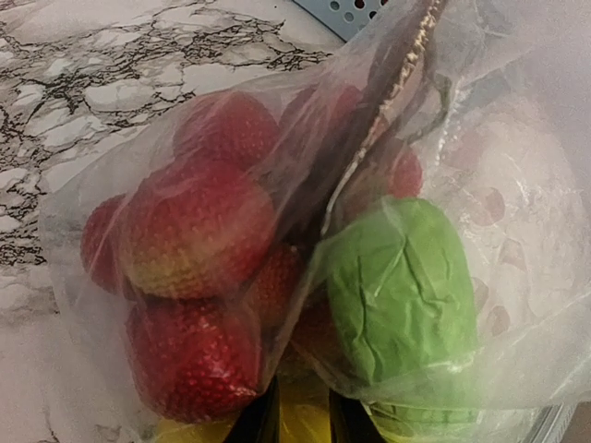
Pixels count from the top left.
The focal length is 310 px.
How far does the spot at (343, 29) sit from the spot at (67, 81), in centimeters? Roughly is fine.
20 centimeters

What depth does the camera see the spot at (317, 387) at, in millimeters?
86 millimeters

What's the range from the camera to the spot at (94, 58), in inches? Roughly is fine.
5 inches

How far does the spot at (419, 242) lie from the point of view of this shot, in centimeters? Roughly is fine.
7 centimeters

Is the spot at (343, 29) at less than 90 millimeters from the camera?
no

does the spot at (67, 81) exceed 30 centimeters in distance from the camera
no

